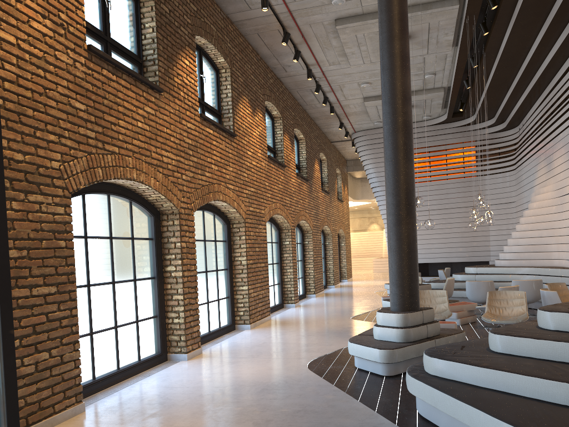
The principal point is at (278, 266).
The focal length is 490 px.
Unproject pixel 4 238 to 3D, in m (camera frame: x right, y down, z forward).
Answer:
(-1.53, -0.15, 2.73)

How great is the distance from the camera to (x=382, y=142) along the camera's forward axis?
18.8 metres

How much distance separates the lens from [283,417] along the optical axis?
4546mm

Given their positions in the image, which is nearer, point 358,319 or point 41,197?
point 41,197

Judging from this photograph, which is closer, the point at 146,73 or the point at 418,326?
the point at 418,326

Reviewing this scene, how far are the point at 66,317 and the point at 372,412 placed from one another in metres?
3.11

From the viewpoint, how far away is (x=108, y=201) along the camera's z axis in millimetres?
6184

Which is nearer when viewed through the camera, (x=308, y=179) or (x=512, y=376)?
(x=512, y=376)

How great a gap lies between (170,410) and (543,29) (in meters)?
9.94

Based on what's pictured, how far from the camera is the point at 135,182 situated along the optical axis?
6185 mm

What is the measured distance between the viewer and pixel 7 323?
2.74 m

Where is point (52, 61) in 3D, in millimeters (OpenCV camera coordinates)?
(-2209, -1995, 4782)

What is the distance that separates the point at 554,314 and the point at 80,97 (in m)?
5.07

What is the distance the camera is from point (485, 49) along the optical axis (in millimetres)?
11216

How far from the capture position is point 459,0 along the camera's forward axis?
366 inches

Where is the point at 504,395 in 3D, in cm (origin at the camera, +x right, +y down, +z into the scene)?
(171, 97, 370)

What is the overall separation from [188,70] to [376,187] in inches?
505

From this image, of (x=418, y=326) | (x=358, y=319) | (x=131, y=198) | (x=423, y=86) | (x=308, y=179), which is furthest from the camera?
(x=308, y=179)

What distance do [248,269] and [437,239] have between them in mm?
10585

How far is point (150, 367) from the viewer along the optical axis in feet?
22.6

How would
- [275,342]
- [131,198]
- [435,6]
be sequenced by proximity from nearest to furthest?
[131,198] < [275,342] < [435,6]

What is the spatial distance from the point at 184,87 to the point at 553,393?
6.47m

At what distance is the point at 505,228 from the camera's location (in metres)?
16.9
